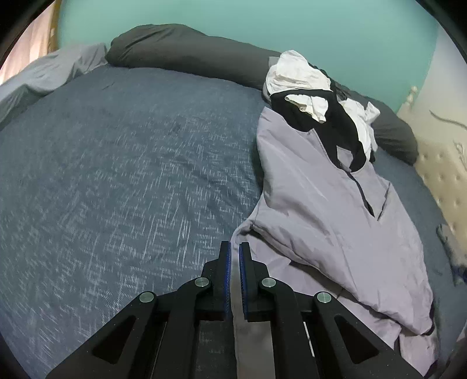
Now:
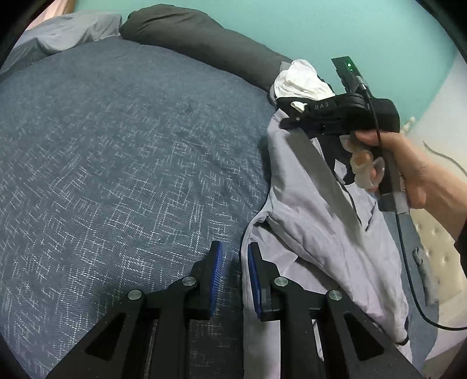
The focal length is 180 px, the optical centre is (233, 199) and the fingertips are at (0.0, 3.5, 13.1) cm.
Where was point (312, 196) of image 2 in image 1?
[303, 195]
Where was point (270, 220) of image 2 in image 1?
[255, 228]
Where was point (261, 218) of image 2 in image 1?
[245, 227]
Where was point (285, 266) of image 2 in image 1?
[279, 269]
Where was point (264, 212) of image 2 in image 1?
[248, 221]
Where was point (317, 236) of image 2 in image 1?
[308, 239]
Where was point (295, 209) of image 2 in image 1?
[284, 212]
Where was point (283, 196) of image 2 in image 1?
[271, 200]
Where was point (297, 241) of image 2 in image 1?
[286, 246]
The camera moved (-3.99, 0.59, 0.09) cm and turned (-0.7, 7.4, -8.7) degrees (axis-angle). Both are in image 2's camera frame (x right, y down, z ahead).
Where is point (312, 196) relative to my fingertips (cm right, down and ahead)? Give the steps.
Match in image 1: (303, 195)
Lens distortion: small
Corrected for the turn = (303, 195) rotated by (0.7, -7.4, 8.7) degrees = (277, 202)
Shift in x = 277 − 312 = -35 px
Pixels from centre = 277 − 233 = 44 px
Depth = (focal length × move right − pixels from centre × move ahead) / shift = (180 × (-3.99) − 44 × 0.09) / (-35) = (-718.2 − 3.96) / (-35) = -722.16 / (-35) = 20.6 cm
Right of the camera ≈ 9.8 cm
Down from the camera ≈ -0.4 cm
Offset = (right, down, depth) − fingertips = (9.8, -0.4, 20.6) − (0.0, 3.5, 13.1) = (9.8, -3.9, 7.5) cm
Is that point where the fingertips would close? no
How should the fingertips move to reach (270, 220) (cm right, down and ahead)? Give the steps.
Match in image 1: (255, 228)
Lens distortion: small
Corrected for the turn = (255, 228) rotated by (0.7, -7.4, 8.7) degrees = (227, 227)
Shift in x = 227 − 270 = -43 px
Pixels from centre = 227 − 233 = -6 px
Depth = (focal length × move right − pixels from centre × move ahead) / shift = (180 × (-3.99) − (-6) × 0.09) / (-43) = (-718.2 − (-0.54)) / (-43) = -717.66 / (-43) = 16.7 cm
Right of the camera ≈ 3.5 cm
Down from the camera ≈ 2.1 cm
Offset = (right, down, depth) − fingertips = (3.5, 2.1, 16.7) − (0.0, 3.5, 13.1) = (3.5, -1.4, 3.6) cm
Is that point where the fingertips would close? no
